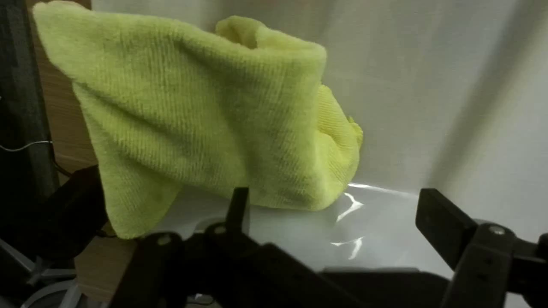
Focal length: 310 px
What's farther from the viewpoint: pixel (485, 131) or pixel (461, 219)? Answer in a sentence.
Answer:
Ranking pixel (485, 131) and pixel (461, 219) by depth, the farther comes out as pixel (485, 131).
What's farther from the viewpoint: pixel (69, 159) or pixel (426, 29)? Answer in a sentence.
Answer:
Ranking pixel (69, 159) and pixel (426, 29) by depth, the farther comes out as pixel (69, 159).
What's farther from the viewpoint: pixel (124, 28) or pixel (41, 147)? Answer in a sentence.
Answer:
Ranking pixel (124, 28) and pixel (41, 147) by depth, the farther comes out as pixel (41, 147).
In this image, is pixel (469, 44) over 50 cm away from the camera? Return a boolean.
Answer:
False
Give me the direct distance from pixel (461, 219) to pixel (469, 44). I need it in cm. Round it. Answer in a sentence.
Answer:
From pixel (461, 219) to pixel (469, 44) it is 14 cm.
how far pixel (485, 131) from pixel (69, 159)
I need it in cm. Round it. Answer in a sentence.
Answer:
Measured in 3D, the distance from pixel (485, 131) to pixel (69, 159) is 70 cm.
